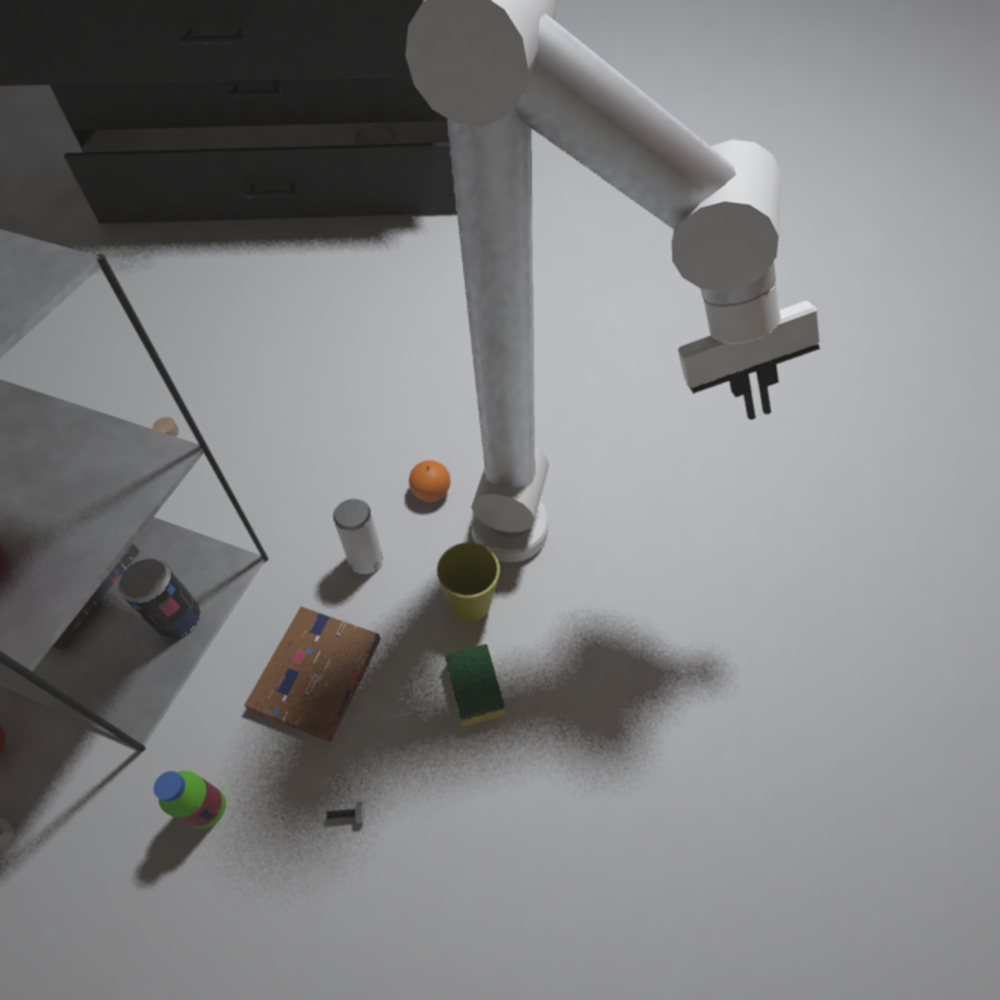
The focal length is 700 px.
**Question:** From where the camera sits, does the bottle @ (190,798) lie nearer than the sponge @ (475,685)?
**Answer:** yep

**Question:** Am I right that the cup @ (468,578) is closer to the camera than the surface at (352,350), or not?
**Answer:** yep

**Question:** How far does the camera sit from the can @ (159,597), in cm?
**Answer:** 90.9

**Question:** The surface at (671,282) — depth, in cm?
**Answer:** 145.4

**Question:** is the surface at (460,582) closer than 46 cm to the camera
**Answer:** nope

